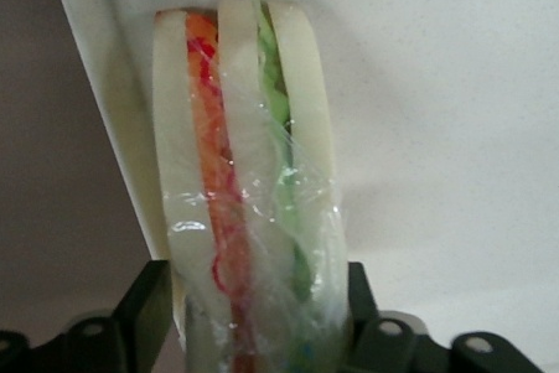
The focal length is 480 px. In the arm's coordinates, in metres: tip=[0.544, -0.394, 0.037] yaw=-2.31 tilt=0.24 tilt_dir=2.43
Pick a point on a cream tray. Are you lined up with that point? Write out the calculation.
Cream tray: at (488, 72)
Going straight down, the gripper lands at: (262, 221)
Gap right in the image ≈ 0.082 m
Gap up in the image ≈ 0.063 m
Image right, in the arm's axes = (cos(yaw), sin(yaw)) = (cos(-2.31), sin(-2.31)) = (-0.674, -0.739)
Image up, in the arm's axes = (-sin(yaw), cos(yaw)) = (0.739, -0.674)
Move = gap right * image right + gap up * image up = 0.082 * (-0.674, -0.739) + 0.063 * (0.739, -0.674) = (-0.009, -0.103) m
New position = tip + move = (0.544, -0.394) + (-0.009, -0.103) = (0.535, -0.497) m
Distance to move = sqrt((-0.009)^2 + (-0.103)^2) = 0.103 m
Lined up (within 0.02 m)? 0.103 >= 0.02, so no
